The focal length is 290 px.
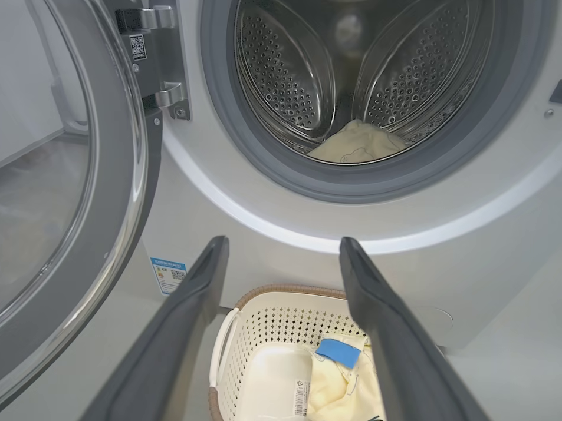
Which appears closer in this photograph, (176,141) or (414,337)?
(414,337)

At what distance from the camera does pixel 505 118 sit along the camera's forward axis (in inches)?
11.00

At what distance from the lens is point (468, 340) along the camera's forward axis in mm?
515

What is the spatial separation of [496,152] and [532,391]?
0.464m

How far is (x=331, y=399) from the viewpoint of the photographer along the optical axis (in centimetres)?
42.5

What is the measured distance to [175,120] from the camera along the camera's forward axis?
34.4 cm

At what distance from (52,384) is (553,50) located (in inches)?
30.12

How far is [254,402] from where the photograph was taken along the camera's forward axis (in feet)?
1.524

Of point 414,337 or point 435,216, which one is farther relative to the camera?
point 435,216

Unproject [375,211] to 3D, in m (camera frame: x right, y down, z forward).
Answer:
(0.125, 0.000, 0.379)

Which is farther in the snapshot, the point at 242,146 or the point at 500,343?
the point at 500,343

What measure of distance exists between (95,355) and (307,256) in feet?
1.311

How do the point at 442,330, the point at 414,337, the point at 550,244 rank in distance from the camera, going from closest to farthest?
the point at 414,337
the point at 550,244
the point at 442,330

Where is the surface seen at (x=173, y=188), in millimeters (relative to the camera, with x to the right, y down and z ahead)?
(-137, -28, 367)

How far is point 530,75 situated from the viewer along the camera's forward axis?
0.822 ft

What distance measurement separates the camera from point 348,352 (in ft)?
1.498

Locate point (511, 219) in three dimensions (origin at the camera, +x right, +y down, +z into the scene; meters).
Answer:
(0.272, 0.011, 0.332)

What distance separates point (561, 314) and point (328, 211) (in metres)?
0.628

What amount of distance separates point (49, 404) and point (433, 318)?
2.036 feet

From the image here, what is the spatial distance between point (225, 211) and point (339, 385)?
0.312 meters

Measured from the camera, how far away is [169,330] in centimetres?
7.1

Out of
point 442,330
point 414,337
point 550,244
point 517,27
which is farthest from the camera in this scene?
point 442,330

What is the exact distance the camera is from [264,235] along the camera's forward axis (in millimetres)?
399
